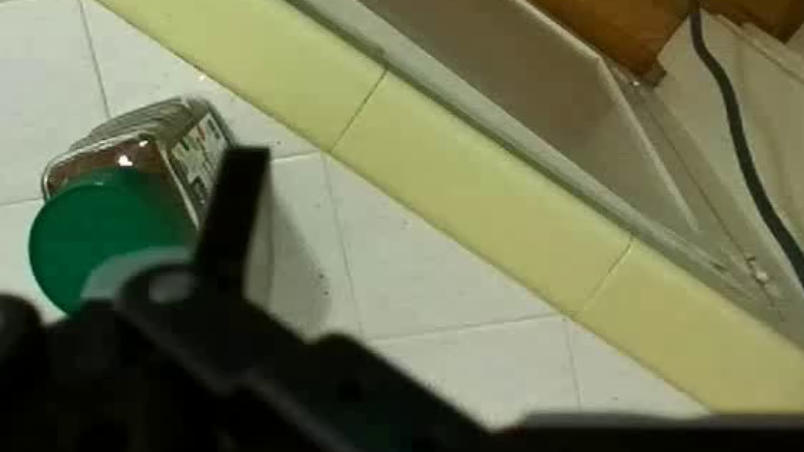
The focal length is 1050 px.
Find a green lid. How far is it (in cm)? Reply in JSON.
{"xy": [110, 218], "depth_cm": 44.8}
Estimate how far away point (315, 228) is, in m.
0.56
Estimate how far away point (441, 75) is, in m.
0.55
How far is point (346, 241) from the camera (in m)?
0.56
